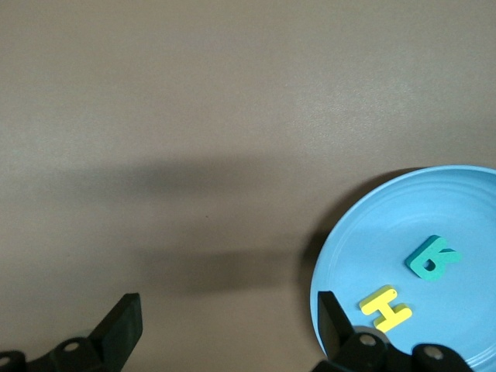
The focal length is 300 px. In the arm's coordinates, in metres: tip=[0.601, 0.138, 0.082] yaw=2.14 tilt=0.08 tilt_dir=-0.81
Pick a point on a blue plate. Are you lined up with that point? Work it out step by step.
Blue plate: pixel (446, 201)
Spot straight below the gripper: (243, 246)
Error right in the image ≈ 0.158 m
Error up in the image ≈ 0.037 m
Image right, in the arm's axes = (cos(yaw), sin(yaw)) = (cos(2.14), sin(2.14)) = (-0.539, 0.842)
Image up, in the arm's axes = (-sin(yaw), cos(yaw)) = (-0.842, -0.539)
Move = error right × image right + error up × image up = 0.158 × (-0.539, 0.842) + 0.037 × (-0.842, -0.539) = (-0.116, 0.113) m
Goal = tip + move = (0.601, 0.138) + (-0.116, 0.113) = (0.485, 0.251) m
Distance to move = √((-0.116)² + 0.113²) = 0.162 m
Lined up (within 0.02 m)? 0.162 ≥ 0.02, so no
